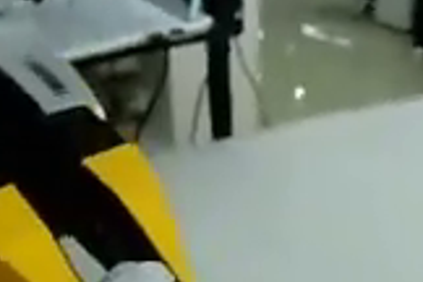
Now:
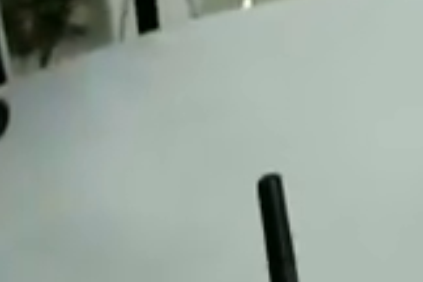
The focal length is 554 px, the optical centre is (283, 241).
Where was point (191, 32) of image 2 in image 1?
[268, 142]
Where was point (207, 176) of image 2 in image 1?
out of view
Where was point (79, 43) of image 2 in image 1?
[137, 127]
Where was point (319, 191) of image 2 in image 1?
out of view
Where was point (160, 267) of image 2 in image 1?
out of view
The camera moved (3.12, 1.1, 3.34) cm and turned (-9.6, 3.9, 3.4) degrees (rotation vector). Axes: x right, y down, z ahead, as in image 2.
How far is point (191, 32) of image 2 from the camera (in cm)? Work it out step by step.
In image 1: (268, 142)
Lens distortion: too large to triangulate
Depth by eye ≈ 60.5 cm
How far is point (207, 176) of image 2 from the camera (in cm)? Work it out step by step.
In image 1: out of view, so can't triangulate
Depth by eye ≈ 41.6 cm
